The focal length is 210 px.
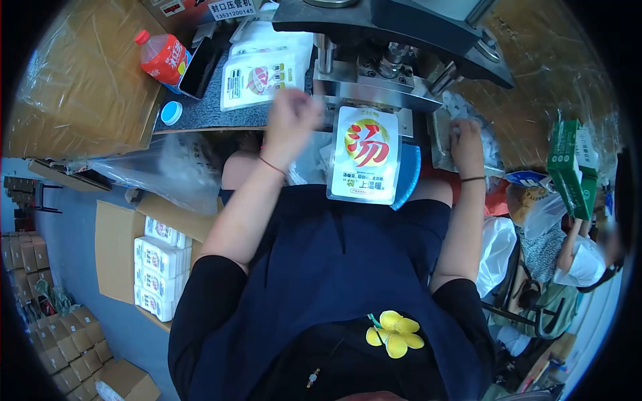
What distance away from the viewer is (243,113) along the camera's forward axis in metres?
0.394

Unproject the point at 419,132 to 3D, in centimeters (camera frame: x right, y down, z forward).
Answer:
(24.6, -16.2, 42.6)

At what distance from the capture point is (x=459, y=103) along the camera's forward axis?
35.8cm

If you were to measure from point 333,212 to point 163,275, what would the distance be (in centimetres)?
84.9

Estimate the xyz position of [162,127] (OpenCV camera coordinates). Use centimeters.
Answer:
(-38.8, -18.5, 39.3)

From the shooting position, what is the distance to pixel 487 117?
0.289 meters

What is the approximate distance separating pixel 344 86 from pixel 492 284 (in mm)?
1085

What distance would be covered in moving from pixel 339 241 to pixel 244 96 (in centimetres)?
35.3

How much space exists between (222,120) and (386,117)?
1.097 feet

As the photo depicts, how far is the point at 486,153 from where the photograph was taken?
34.9cm

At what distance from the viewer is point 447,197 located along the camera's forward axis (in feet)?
1.741

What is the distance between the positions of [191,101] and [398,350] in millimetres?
608

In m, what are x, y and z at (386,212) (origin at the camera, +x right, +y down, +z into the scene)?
(0.171, 0.027, 0.482)

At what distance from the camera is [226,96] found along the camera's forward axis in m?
0.379

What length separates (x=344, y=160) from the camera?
34.7 centimetres

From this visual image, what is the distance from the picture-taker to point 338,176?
352 millimetres

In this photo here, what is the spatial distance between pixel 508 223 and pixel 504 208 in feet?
0.658

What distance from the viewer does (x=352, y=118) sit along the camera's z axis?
1.131 ft
